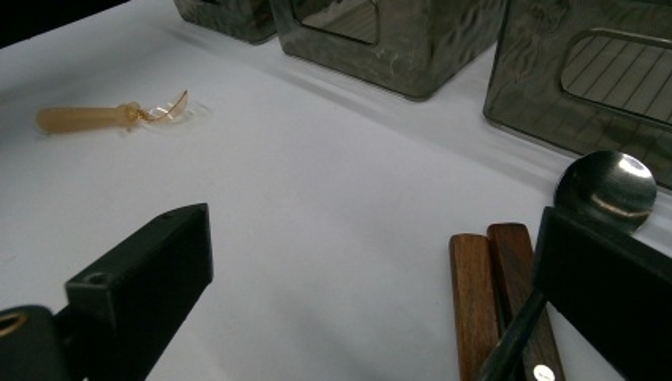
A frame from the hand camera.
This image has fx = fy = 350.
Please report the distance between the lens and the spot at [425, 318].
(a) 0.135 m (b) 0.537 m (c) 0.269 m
a
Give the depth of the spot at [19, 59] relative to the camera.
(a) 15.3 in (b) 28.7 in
a
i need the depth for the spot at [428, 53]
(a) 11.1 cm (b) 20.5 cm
b
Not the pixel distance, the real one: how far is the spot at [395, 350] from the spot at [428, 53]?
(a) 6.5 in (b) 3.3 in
a
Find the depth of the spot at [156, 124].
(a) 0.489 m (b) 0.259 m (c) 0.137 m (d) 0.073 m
b
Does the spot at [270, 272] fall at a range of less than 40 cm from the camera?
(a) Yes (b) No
a
